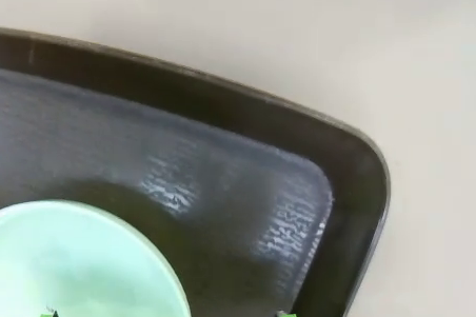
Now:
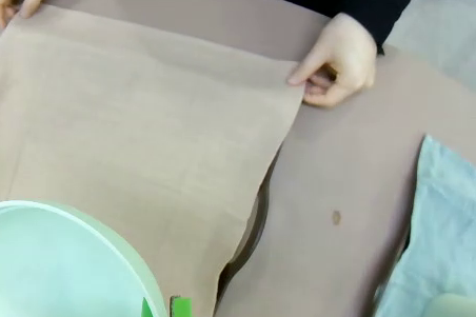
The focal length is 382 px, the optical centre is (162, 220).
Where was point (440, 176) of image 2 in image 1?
out of view
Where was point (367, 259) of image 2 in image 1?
out of view
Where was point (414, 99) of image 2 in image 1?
out of view
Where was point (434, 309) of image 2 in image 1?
out of view
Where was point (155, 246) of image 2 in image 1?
out of view
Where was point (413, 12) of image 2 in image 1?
out of view
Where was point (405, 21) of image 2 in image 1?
out of view
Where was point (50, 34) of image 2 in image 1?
out of view
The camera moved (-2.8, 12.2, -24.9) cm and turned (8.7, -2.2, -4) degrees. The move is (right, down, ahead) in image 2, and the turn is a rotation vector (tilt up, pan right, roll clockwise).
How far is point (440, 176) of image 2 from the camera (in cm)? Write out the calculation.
Match in image 1: out of view, so can't triangulate
Estimated depth ≈ 37.5 cm
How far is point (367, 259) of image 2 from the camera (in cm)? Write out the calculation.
Match in image 1: out of view, so can't triangulate
Estimated depth ≈ 40.8 cm
